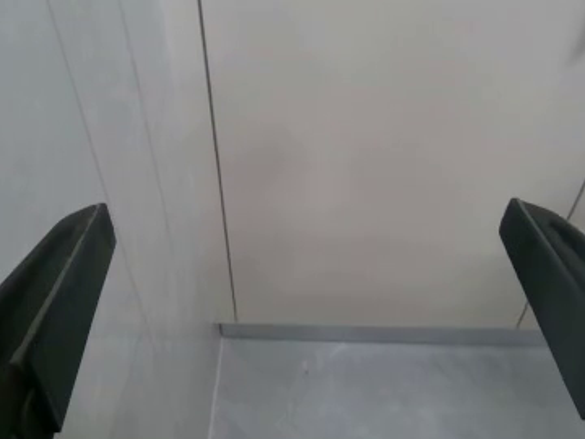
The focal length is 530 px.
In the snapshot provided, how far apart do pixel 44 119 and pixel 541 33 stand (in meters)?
0.417

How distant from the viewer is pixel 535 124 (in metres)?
0.534

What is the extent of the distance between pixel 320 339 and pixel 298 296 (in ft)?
0.551

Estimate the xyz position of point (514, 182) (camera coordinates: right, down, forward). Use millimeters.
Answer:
(239, -39, 582)

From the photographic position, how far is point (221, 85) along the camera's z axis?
0.503 metres

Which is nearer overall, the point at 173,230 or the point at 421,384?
the point at 173,230

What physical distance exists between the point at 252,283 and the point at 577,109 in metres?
0.414

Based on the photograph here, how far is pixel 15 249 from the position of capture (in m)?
0.213

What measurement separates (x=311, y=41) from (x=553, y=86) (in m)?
0.231

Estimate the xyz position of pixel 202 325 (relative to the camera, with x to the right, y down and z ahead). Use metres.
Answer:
(-0.113, 0.133, 0.648)

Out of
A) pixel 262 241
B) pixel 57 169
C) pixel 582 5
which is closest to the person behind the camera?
pixel 57 169

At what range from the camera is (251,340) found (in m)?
0.846

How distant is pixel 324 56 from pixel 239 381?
20.11 inches

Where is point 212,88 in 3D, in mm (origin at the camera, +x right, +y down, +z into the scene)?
(-78, -124, 506)

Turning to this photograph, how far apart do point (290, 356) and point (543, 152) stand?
47.3cm

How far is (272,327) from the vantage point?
32.54 inches

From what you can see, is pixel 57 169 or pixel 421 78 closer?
pixel 57 169

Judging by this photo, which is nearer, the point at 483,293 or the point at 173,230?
the point at 173,230

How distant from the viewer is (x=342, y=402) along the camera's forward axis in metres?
0.770

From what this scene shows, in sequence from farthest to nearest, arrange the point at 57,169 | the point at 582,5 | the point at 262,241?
the point at 262,241, the point at 582,5, the point at 57,169

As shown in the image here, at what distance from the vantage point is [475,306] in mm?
719

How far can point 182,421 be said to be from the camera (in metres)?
0.542

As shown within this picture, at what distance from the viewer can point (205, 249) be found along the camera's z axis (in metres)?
0.639
